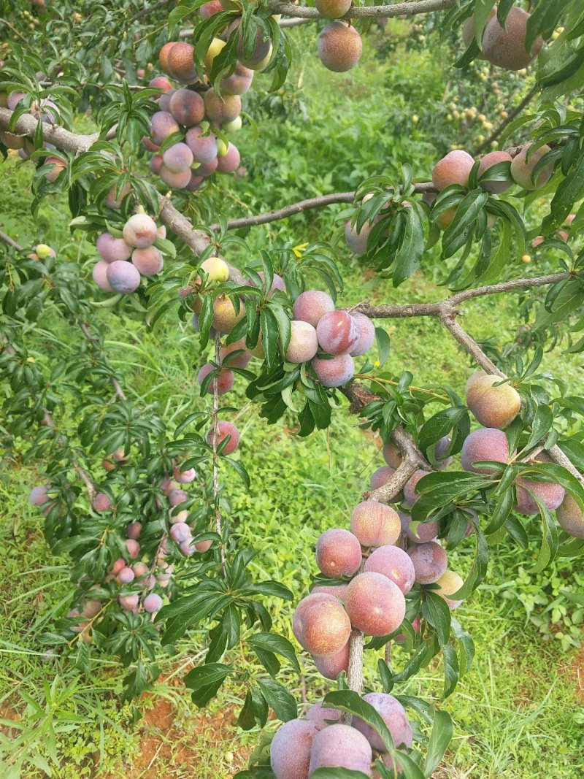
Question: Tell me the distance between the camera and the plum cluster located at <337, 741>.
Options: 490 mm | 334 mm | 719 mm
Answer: 490 mm

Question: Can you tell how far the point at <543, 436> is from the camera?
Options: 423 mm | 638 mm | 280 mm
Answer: 638 mm

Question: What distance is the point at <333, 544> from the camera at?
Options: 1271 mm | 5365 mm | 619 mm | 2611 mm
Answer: 619 mm

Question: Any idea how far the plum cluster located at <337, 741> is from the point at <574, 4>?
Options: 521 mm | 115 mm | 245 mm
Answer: 521 mm

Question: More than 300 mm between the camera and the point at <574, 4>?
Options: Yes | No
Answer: Yes

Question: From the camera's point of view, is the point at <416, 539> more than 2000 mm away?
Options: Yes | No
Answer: No

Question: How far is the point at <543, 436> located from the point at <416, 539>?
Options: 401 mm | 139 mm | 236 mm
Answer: 139 mm

